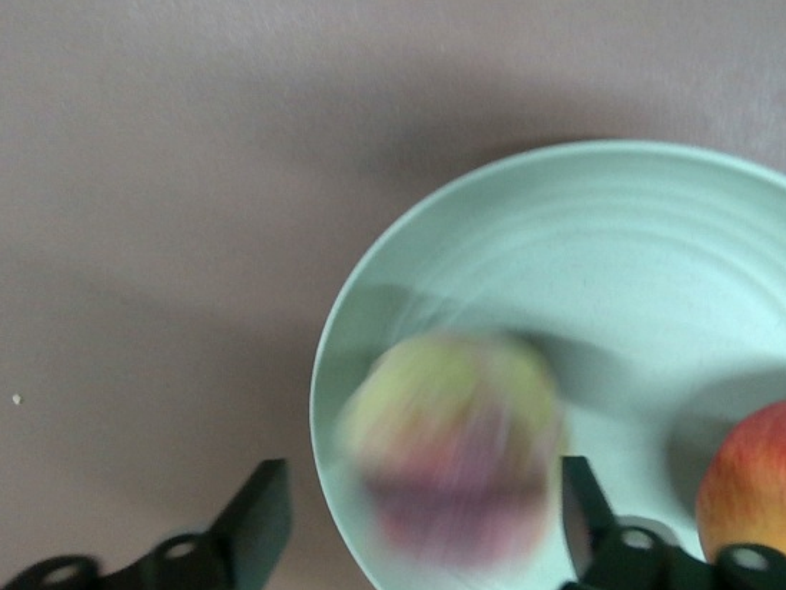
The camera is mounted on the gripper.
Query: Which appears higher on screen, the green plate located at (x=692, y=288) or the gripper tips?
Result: the green plate located at (x=692, y=288)
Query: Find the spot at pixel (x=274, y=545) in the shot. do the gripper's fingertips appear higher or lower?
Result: higher
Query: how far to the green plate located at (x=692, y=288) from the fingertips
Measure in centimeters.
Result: ~11.0 cm
